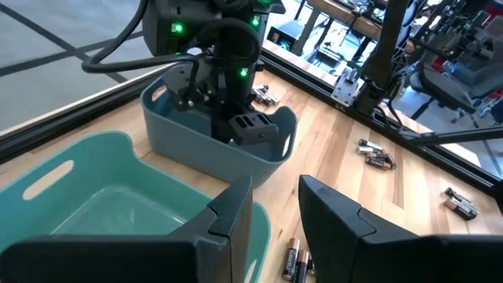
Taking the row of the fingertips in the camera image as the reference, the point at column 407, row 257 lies below it.
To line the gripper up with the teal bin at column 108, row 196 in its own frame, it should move 178mm to the left and 101mm down.
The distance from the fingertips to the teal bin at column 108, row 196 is 257mm.
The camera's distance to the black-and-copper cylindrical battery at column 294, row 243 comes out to 322mm.
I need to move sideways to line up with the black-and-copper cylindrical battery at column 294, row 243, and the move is 41mm to the right.
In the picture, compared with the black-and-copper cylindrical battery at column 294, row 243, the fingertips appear higher.
